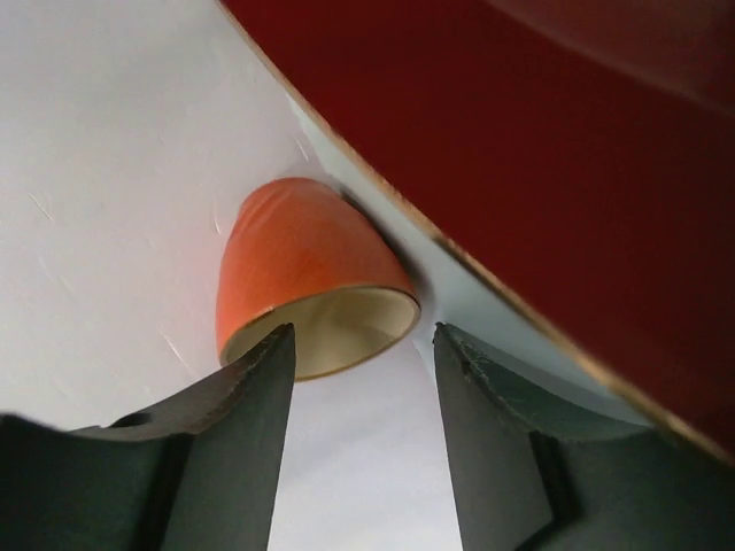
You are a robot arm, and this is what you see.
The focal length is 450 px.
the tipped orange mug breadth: 7 centimetres
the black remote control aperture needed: not visible
